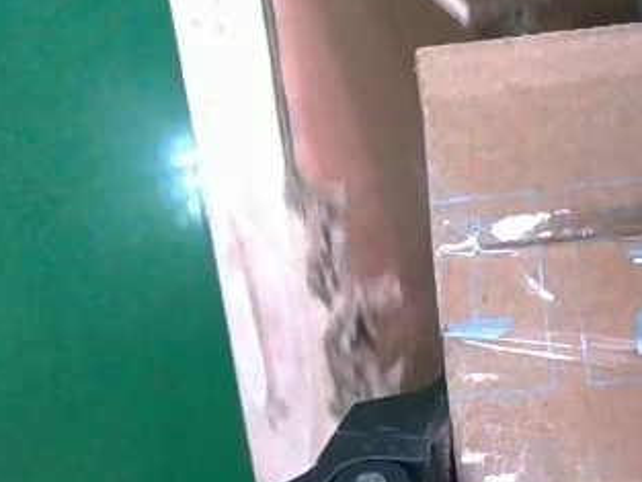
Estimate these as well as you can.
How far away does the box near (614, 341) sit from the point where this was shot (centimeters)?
13.3

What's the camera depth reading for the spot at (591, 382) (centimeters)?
13.3

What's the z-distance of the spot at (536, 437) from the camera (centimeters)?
13.4

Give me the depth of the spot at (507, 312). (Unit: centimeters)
13.8

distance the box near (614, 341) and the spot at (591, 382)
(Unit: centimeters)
0.8

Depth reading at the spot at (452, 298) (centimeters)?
14.1

